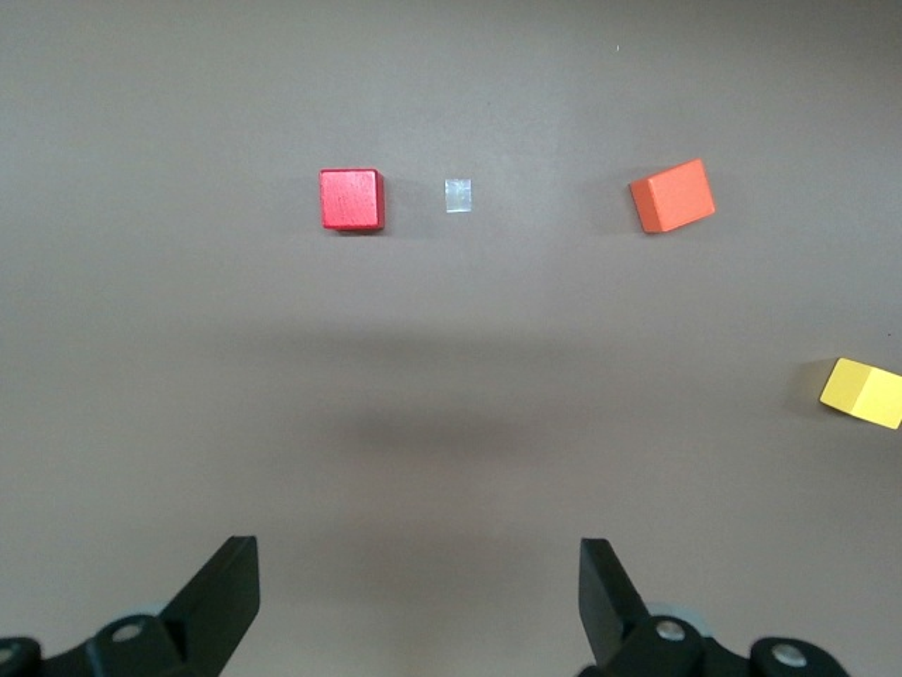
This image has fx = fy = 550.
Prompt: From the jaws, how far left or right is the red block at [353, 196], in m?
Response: 0.079 metres to the left

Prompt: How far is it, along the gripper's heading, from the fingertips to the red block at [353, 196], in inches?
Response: 12.8 inches

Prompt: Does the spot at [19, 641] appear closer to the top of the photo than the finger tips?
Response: no

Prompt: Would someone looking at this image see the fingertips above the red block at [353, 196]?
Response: no

